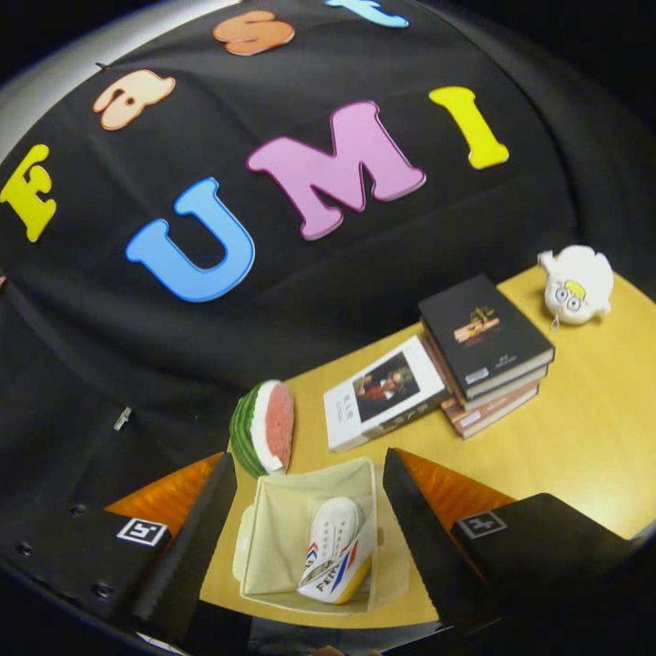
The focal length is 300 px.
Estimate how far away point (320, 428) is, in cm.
68.2
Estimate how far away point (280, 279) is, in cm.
81.6
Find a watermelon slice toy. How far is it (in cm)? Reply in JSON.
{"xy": [263, 428], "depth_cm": 61.8}
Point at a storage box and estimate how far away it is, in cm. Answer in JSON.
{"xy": [274, 533], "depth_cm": 38.3}
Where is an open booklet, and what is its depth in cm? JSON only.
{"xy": [382, 392], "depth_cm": 58.6}
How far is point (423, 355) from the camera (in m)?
0.572
